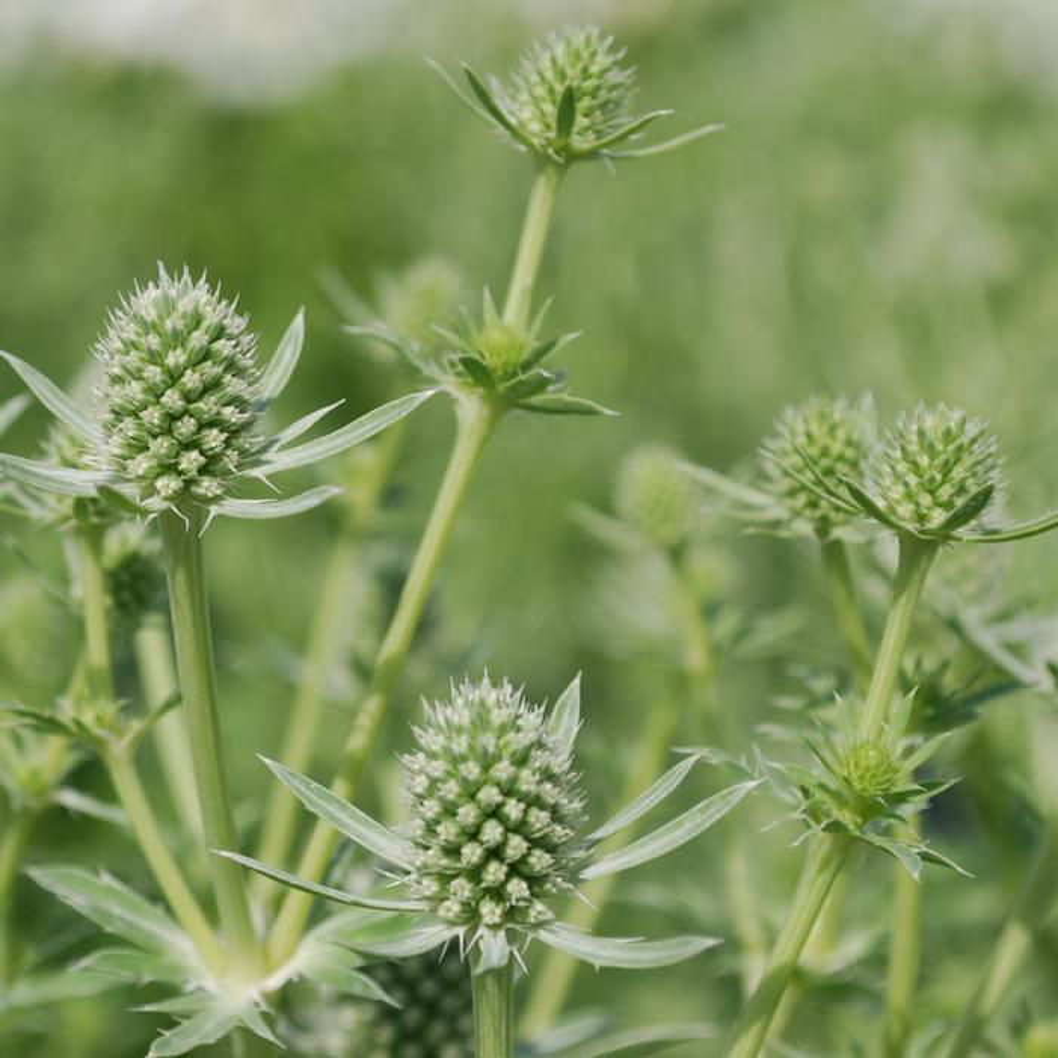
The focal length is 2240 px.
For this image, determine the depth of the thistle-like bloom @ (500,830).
Approximately 0.198 m
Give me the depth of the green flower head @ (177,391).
Approximately 0.203 m
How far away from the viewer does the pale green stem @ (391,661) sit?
Approximately 0.215 m
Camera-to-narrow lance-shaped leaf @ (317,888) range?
Approximately 0.188 m
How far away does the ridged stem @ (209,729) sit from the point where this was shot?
Approximately 0.202 m
